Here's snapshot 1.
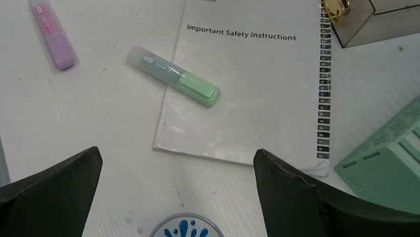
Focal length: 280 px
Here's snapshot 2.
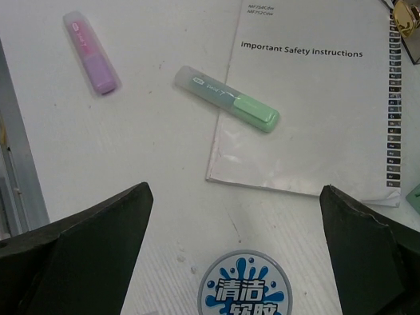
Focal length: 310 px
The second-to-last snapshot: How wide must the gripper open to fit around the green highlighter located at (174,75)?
2.2 centimetres.
